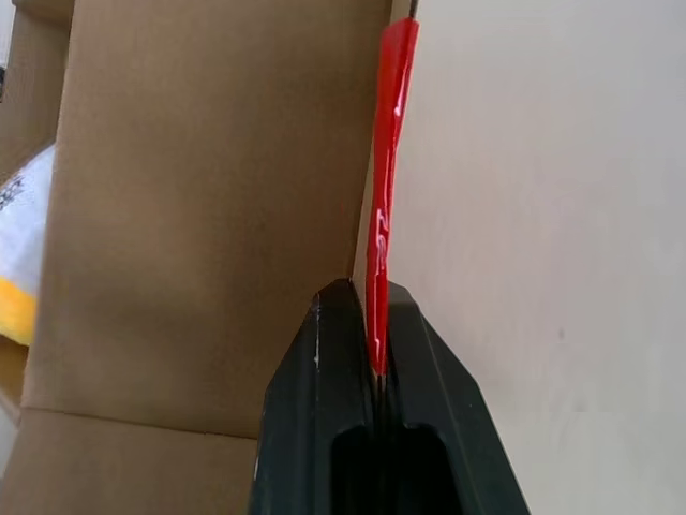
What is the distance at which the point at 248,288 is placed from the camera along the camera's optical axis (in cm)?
11.3

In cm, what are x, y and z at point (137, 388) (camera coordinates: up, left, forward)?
(-3.6, 5.4, 11.4)

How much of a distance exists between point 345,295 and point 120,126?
78mm

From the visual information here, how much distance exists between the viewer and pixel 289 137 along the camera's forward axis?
4.41 inches

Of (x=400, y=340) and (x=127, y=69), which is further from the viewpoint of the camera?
(x=127, y=69)

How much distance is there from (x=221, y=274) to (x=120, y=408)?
0.047m

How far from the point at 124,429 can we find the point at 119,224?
0.056m

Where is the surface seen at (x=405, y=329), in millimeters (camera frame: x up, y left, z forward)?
(-12, -11, 68)

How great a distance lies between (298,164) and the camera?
4.41 inches

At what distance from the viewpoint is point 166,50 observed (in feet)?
0.360

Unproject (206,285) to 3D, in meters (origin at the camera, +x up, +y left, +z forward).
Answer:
(-0.008, 0.034, 0.112)

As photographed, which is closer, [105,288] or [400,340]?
[400,340]

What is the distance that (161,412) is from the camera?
0.116m

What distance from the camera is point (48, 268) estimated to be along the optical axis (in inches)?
4.42

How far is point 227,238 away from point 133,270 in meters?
0.026

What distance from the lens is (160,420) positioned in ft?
0.379

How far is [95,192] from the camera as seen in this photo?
111 mm

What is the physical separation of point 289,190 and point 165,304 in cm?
4.5

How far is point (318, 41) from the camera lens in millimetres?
113

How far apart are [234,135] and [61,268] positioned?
2.30 inches

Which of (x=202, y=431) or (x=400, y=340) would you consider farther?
(x=202, y=431)
